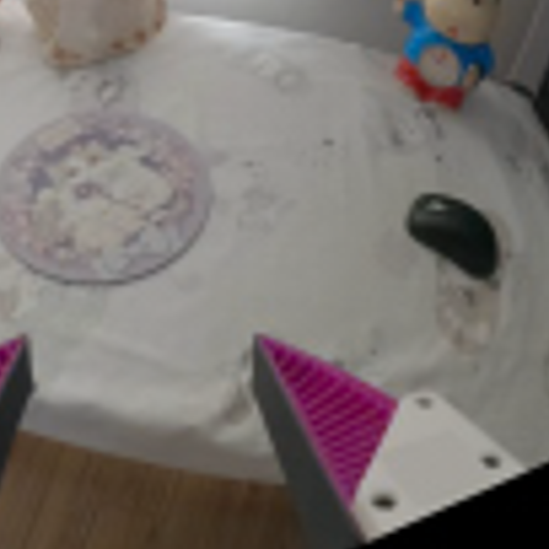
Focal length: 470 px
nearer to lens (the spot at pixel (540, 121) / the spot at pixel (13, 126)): the spot at pixel (13, 126)
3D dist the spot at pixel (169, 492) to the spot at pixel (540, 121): 1085 mm
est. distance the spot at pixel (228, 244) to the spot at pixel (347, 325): 136 mm
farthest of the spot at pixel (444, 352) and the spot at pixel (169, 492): the spot at pixel (169, 492)
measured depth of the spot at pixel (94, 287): 392 mm
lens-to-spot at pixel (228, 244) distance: 447 mm
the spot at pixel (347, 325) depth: 432 mm
